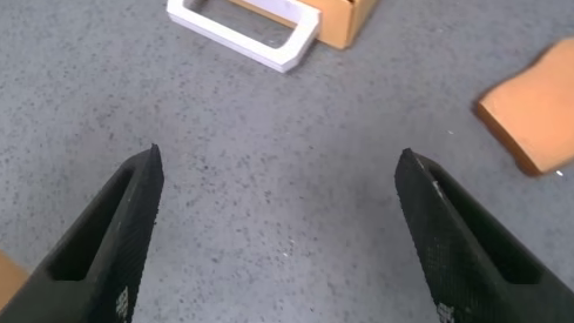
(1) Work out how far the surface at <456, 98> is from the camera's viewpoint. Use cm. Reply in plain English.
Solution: Approximately 37.2 centimeters.
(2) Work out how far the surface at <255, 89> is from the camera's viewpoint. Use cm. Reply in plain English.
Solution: Approximately 38.6 centimeters.
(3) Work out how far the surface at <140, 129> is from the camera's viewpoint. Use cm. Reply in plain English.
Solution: Approximately 38.1 centimeters.
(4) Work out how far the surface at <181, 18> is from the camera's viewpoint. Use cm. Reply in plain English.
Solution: Approximately 37.0 centimeters.
